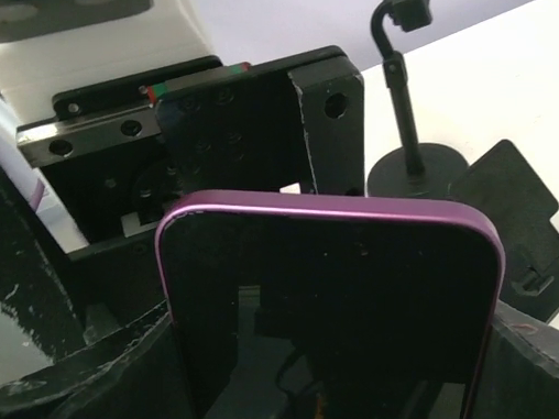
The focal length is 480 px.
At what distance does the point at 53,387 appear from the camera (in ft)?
0.238

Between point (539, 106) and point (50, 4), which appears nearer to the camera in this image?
point (50, 4)

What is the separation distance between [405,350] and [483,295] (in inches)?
0.83

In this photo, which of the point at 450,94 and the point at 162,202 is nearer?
the point at 162,202

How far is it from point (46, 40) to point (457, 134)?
49.8 cm

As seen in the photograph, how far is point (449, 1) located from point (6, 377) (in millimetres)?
776

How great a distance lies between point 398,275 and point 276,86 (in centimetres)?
7.8

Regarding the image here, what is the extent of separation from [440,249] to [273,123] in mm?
81

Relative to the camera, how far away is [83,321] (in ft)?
0.531

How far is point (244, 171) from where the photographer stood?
162mm

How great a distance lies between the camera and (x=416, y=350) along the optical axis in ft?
0.330

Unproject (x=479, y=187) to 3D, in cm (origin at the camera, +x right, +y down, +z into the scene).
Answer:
(14.1, -1.6, 32.2)

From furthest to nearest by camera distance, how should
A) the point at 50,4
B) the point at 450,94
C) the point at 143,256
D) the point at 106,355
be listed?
1. the point at 450,94
2. the point at 143,256
3. the point at 50,4
4. the point at 106,355

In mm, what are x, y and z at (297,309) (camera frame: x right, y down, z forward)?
(4, 21, 100)

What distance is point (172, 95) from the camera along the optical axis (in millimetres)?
142

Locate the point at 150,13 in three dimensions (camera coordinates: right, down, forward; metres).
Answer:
(-0.034, -0.053, 0.134)

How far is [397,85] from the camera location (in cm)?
42.3

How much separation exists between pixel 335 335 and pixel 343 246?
2.2 cm

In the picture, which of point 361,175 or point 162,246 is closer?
point 162,246

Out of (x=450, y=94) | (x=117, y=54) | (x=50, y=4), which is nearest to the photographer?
(x=50, y=4)

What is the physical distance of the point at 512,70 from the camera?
0.600 meters

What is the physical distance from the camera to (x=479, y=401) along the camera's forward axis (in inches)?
4.40

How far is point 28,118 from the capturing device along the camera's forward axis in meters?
0.150
